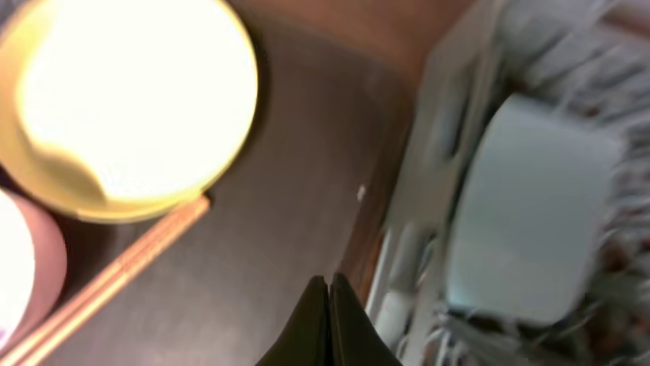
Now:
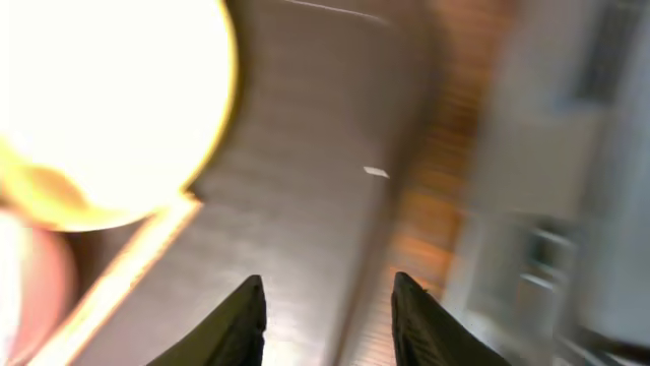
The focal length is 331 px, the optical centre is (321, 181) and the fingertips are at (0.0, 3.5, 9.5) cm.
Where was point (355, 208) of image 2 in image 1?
[342, 225]
